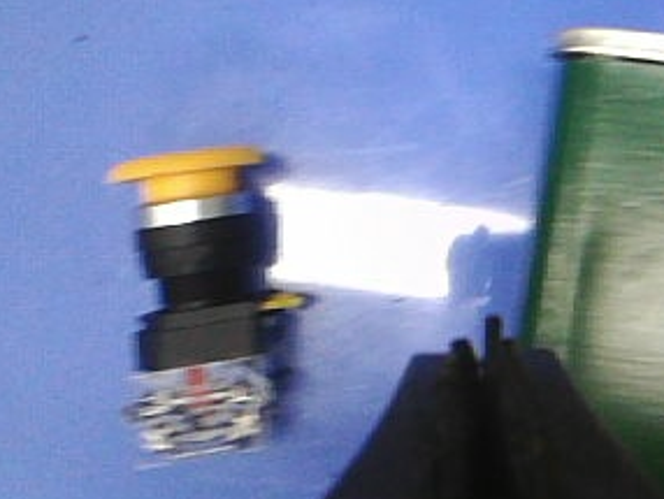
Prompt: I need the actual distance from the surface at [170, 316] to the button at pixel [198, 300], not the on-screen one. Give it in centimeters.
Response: 0.8cm

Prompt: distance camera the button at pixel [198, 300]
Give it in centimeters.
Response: 28.7cm

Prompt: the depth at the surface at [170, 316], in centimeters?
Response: 28.7cm

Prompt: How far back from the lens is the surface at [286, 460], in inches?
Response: 12.3in

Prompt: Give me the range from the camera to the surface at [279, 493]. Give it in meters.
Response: 0.313m

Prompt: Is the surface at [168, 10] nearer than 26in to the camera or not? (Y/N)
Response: Y

